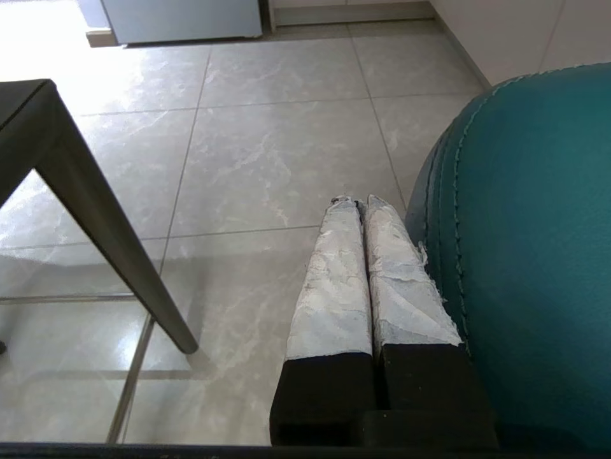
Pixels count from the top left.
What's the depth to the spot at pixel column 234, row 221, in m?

around 1.069 m

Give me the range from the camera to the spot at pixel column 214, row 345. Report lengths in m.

around 0.835 m

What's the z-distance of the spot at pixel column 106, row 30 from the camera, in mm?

around 1735 mm

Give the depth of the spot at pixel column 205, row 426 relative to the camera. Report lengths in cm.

around 73.1 cm

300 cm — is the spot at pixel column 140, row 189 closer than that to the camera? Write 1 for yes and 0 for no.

1

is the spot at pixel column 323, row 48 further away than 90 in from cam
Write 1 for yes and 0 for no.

0

